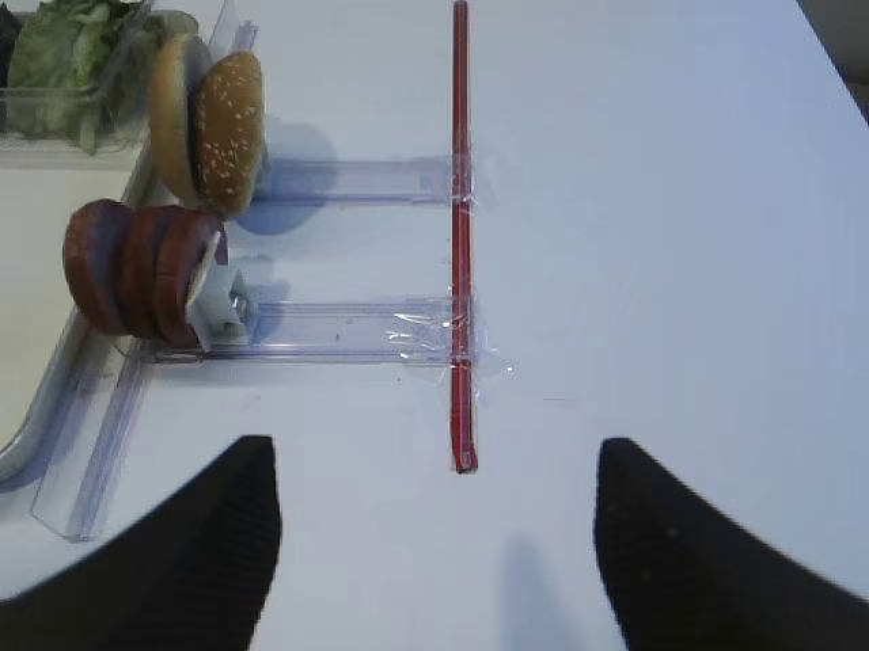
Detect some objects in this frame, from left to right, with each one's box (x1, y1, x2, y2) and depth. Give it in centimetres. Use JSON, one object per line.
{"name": "clear plastic container", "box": [0, 0, 198, 167], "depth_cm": 43.9}
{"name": "metal tray", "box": [0, 145, 153, 481], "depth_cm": 29.4}
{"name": "green lettuce", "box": [7, 0, 164, 153], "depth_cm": 44.9}
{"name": "brown burger patty", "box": [62, 199, 133, 335], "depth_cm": 30.0}
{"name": "brown burger patty", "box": [117, 206, 185, 339], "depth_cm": 30.1}
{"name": "sesame burger bun", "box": [148, 34, 212, 206], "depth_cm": 34.9}
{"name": "brown burger patty", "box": [153, 210, 228, 346], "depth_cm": 30.3}
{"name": "sesame burger bun", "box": [194, 52, 265, 218], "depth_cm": 33.7}
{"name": "clear plastic rail", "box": [254, 157, 454, 205], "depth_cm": 41.8}
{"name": "red stick", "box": [451, 0, 478, 473], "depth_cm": 33.0}

